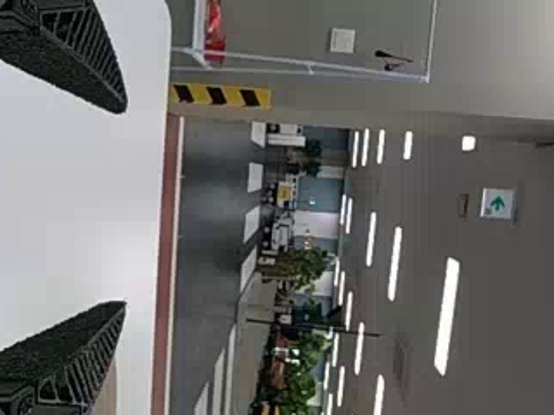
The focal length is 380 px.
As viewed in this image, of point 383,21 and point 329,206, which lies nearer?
point 383,21

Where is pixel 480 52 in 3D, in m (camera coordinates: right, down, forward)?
(1.053, -0.803, 1.925)

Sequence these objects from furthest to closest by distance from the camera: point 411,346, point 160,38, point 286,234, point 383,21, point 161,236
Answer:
point 286,234 > point 411,346 > point 161,236 > point 383,21 > point 160,38

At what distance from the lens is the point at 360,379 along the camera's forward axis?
7.763m

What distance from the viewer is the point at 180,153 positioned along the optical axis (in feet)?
10.238

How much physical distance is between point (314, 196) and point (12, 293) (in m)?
11.221

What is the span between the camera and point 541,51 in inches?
74.86

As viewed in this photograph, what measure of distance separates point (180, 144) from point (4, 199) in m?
2.910

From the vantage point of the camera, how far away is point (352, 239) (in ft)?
34.636

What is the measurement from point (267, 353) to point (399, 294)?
21.800 ft

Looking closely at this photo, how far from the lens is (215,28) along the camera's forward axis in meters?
1.832

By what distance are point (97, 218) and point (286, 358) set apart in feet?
40.721

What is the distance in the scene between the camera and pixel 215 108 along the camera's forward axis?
2.313 m

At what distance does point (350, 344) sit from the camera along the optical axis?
9112 mm

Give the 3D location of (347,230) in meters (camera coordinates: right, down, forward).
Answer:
(1.986, 0.661, 10.652)

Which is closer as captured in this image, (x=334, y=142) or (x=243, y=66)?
(x=243, y=66)

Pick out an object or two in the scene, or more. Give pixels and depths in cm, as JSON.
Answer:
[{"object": "green arrow", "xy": [497, 204], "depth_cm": 287.5}]

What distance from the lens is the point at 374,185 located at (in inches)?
353.48
